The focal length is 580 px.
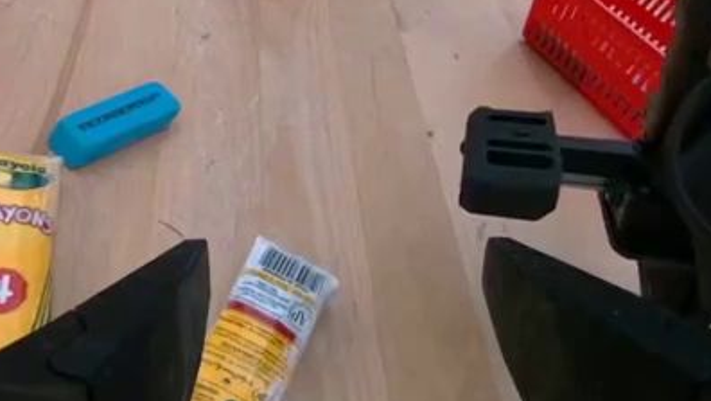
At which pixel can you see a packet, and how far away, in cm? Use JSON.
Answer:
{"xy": [250, 347], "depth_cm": 19.3}

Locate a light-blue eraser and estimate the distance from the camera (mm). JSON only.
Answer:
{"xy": [112, 121], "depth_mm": 242}

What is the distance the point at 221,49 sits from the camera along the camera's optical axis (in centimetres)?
31.1

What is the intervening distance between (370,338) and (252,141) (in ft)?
0.356

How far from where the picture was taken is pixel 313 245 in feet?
0.828

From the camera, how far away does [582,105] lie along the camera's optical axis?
39.4 centimetres

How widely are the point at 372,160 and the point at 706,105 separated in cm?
14.9

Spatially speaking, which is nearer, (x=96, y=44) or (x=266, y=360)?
(x=266, y=360)

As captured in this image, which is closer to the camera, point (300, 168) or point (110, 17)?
point (300, 168)

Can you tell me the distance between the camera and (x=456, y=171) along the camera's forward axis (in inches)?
12.29

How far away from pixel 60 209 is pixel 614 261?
0.864 ft

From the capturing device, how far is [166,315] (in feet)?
0.257

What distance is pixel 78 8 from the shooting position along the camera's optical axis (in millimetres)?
295

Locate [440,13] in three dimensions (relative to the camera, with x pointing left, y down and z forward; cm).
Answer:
(-5.9, -13.2, 41.2)

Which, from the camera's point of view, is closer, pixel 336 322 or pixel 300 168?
pixel 336 322

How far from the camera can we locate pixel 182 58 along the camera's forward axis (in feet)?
0.975

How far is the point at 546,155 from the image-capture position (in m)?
0.223

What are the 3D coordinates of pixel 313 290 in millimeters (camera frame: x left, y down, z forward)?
(16, 33, 217)

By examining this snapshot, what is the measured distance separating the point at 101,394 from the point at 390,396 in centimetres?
17.5
